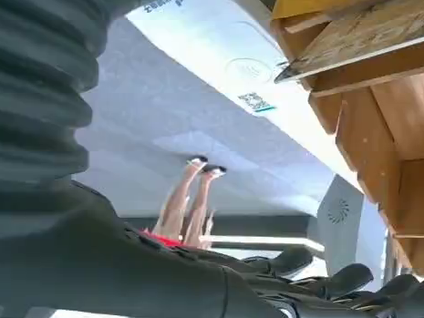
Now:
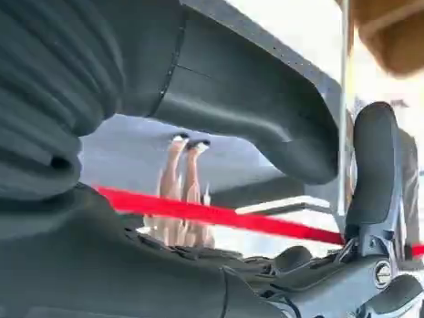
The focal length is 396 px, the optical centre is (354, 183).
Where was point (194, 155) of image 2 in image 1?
[208, 179]
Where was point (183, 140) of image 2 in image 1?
[201, 163]
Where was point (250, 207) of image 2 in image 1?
[251, 238]
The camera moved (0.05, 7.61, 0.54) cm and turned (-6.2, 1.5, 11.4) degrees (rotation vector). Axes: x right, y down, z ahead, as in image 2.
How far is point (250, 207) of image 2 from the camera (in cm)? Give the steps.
In image 1: (251, 238)
Lens distortion: small
With the camera's turn undone = (251, 238) rotated by (6.2, -1.5, -11.4) degrees = (250, 215)
Disparity in y = 215 - 207 = 8 px, too small to triangulate
Depth by eye ≈ 340.5 cm
